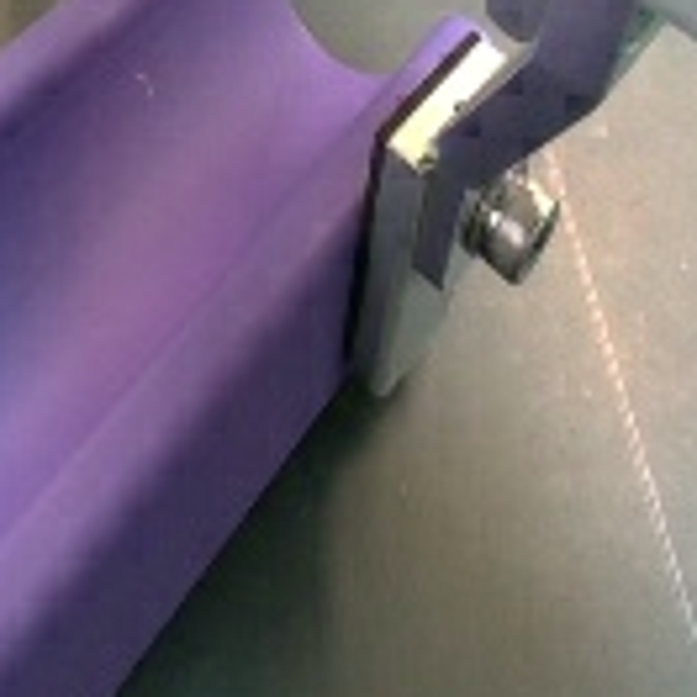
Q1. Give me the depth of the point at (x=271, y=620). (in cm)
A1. It's about 12.4 cm away.

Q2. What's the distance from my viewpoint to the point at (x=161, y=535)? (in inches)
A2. Its depth is about 4.4 in.

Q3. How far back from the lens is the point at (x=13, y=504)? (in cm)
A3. That's 11.9 cm.

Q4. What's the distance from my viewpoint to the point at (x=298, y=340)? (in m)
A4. Approximately 0.125 m.

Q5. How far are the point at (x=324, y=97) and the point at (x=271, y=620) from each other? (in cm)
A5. The distance is about 8.2 cm.

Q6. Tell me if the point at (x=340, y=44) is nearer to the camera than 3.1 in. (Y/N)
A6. N

